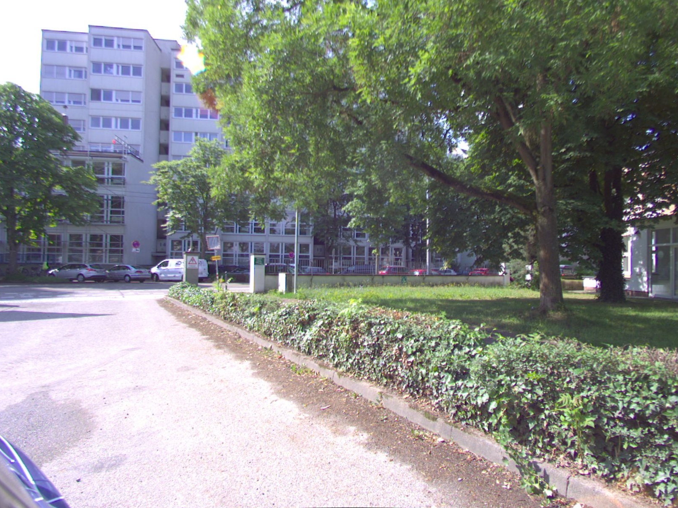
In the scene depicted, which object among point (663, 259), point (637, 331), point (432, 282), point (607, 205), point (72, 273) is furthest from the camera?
point (72, 273)

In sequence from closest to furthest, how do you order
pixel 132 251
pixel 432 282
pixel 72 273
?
pixel 432 282, pixel 72 273, pixel 132 251

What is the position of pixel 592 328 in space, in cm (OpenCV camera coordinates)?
(475, 135, 772)

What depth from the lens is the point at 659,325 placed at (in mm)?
8459

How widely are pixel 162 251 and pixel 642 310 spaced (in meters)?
48.2

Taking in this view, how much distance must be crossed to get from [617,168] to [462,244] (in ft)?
29.6

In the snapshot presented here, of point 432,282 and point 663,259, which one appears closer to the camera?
point 663,259

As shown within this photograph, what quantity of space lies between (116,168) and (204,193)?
1225 centimetres

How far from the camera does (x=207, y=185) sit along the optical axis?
3511 cm

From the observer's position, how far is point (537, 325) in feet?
26.3

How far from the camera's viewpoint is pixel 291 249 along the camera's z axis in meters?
51.4

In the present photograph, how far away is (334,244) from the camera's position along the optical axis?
45535mm

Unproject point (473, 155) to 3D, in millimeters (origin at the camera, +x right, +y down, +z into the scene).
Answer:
(3512, -2515, 10902)

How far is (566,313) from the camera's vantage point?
903cm

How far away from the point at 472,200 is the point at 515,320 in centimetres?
677

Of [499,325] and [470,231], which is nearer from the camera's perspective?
[499,325]

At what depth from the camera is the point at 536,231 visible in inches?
533

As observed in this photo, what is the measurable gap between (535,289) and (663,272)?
18.9 feet

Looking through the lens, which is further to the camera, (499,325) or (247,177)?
(247,177)

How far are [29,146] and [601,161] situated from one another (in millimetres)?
33747

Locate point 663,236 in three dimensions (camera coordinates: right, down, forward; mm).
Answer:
(15596, -825, 19670)

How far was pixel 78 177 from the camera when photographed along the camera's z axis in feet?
103

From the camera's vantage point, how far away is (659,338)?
21.8 feet
